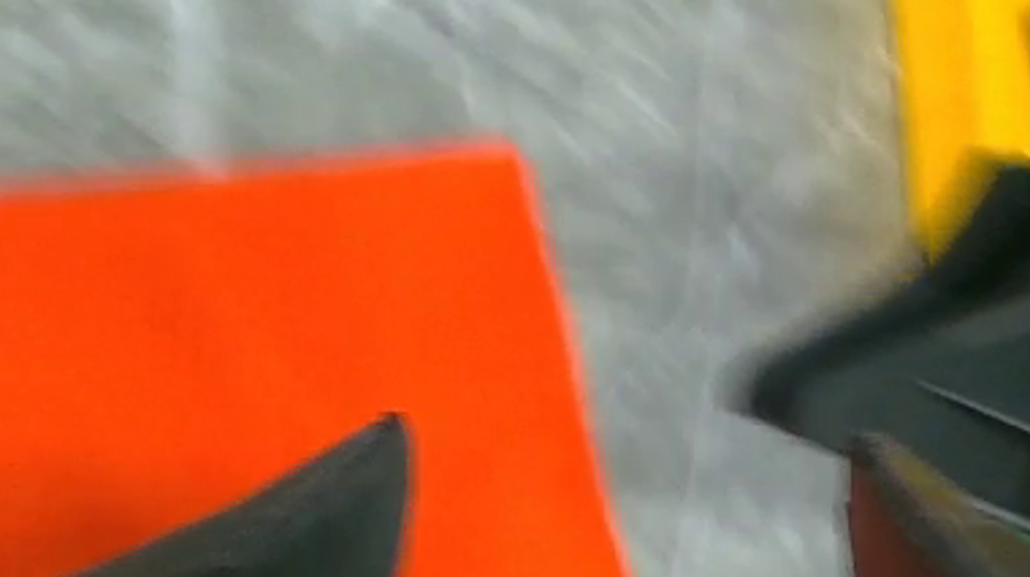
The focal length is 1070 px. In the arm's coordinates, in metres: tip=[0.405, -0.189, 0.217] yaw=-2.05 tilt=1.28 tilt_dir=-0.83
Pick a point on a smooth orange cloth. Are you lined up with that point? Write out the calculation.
Smooth orange cloth: at (63, 369)
Where the gripper would land, going straight down: (78, 500)
Offset right in the picture ≈ -0.008 m
Offset up in the picture ≈ 0.033 m
Picture right, in the arm's axes = (cos(yaw), sin(yaw)) = (cos(-2.05), sin(-2.05)) = (-0.461, -0.887)
Picture up, in the arm's axes = (-sin(yaw), cos(yaw)) = (0.887, -0.461)
Move = offset right · picture right + offset up · picture up = -0.008 · (-0.461, -0.887) + 0.033 · (0.887, -0.461) = (0.033, -0.008) m
Goal = tip + move = (0.405, -0.189) + (0.033, -0.008) = (0.438, -0.197) m
Length of the move = √(0.033² + (-0.008)²) = 0.034 m
Lined up (within 0.02 m)? 0.034 ≥ 0.02, so no
